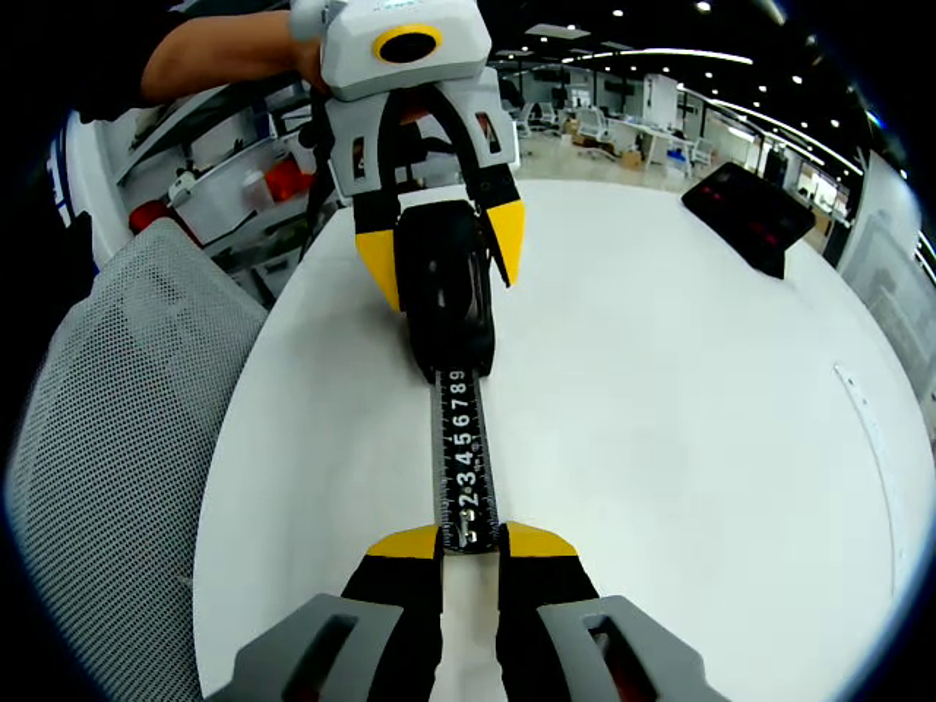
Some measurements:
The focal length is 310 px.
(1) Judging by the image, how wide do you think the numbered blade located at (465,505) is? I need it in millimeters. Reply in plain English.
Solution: The true width of the numbered blade located at (465,505) is 24 millimeters.
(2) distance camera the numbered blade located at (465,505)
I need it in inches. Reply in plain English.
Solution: Looking through the camera, the numbered blade located at (465,505) is about 4.8 inches away.
